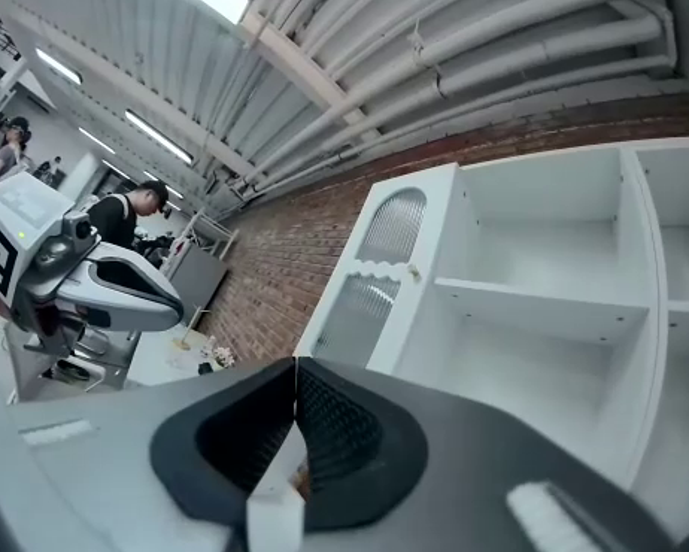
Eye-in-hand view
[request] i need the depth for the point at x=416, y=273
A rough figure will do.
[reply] about 49cm
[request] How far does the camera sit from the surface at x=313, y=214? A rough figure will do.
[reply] about 176cm
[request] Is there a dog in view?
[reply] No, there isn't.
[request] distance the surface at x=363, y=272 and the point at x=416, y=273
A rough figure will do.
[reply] about 17cm
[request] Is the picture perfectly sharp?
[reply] No, it looks somewhat soft and blurry, with wide-angle distortion.
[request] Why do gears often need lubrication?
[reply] Lubrication reduces friction and wear between the gear teeth.
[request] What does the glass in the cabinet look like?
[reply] It has a ribbed texture of fine parallel lines.
